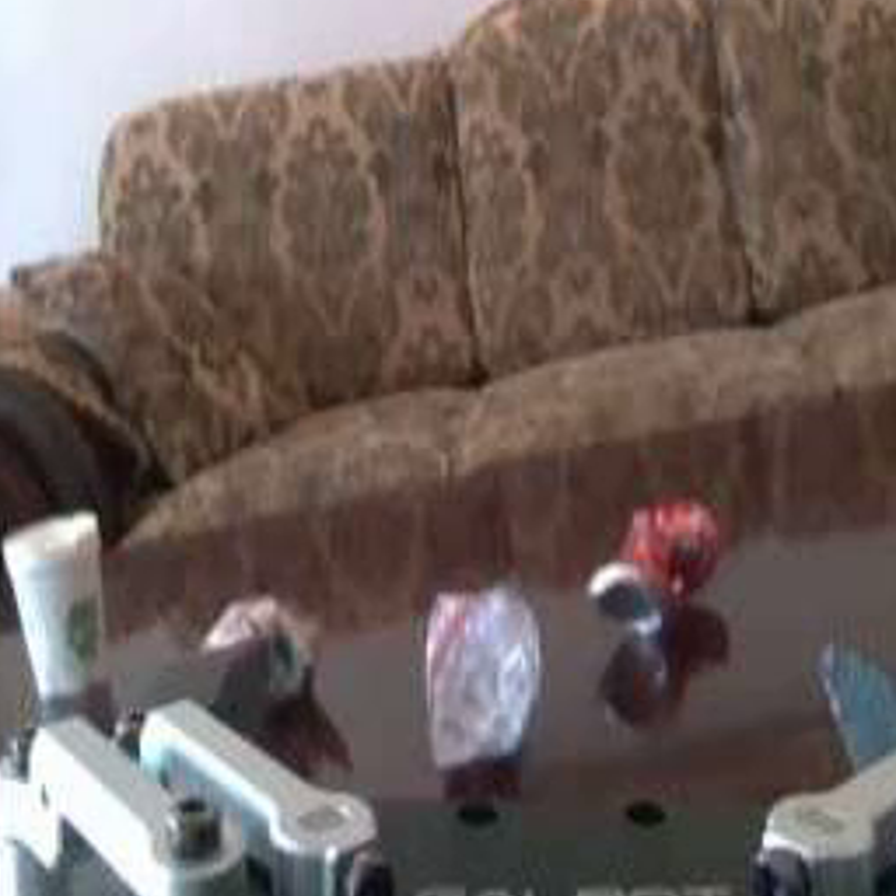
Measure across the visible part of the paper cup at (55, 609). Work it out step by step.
Real span ≈ 6.1 cm
Endpoints: (18, 611), (102, 607)
Span in pixels = √((102 − 18)² + (611 − 607)²) = 84 px
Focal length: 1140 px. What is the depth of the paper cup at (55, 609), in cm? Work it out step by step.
Distance from the camera = focal length × real span ÷ span in pixels = 1140 × 6.1 ÷ 84 = 82.8 cm
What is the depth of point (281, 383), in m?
2.244
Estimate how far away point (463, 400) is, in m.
2.087
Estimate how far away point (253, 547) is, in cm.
117.1
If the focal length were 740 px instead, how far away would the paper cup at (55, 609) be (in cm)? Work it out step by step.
Distance from the camera = focal length × real span ÷ span in pixels = 740 × 6.1 ÷ 84 = 53.7 cm
